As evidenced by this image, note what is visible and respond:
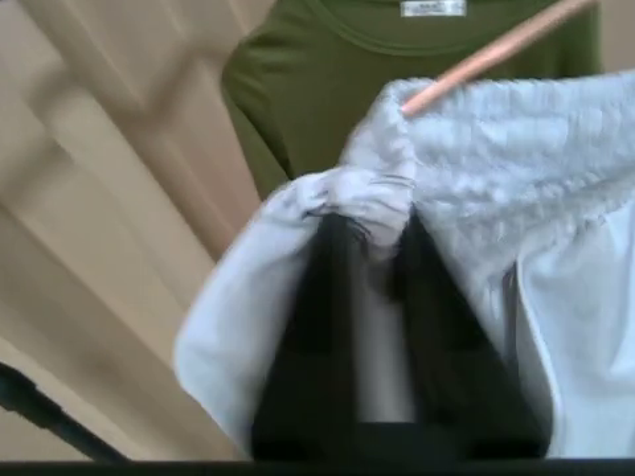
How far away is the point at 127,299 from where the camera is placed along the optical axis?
0.713 meters

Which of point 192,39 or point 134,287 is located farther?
point 134,287

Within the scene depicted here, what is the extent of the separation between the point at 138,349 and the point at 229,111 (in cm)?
45.5

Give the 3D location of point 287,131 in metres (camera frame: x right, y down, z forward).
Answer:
(-0.039, -0.138, 0.561)

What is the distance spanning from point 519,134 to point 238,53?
1.386ft

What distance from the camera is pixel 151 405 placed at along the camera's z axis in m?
0.786

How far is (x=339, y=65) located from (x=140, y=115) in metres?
0.285

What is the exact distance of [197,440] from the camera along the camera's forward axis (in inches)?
35.03

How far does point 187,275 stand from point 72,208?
17.8cm

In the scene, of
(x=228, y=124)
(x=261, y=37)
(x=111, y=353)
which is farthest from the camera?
(x=111, y=353)

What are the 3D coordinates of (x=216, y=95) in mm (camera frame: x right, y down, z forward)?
(-132, -185, 564)

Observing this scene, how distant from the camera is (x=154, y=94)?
57.4cm

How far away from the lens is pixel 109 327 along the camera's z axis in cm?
71.0

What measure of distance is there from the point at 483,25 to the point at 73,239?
59.3 centimetres

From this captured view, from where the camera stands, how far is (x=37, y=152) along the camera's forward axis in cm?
54.4

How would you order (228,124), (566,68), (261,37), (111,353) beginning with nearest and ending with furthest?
(566,68) < (261,37) < (228,124) < (111,353)

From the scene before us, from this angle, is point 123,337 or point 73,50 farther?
point 123,337

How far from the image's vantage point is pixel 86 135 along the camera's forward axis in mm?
478

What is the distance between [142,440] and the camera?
772mm

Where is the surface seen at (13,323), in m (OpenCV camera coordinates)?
(-0.401, 0.113, 0.578)

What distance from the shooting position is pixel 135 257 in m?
0.664

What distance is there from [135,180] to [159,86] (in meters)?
0.137

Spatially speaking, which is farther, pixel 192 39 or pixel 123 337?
pixel 123 337
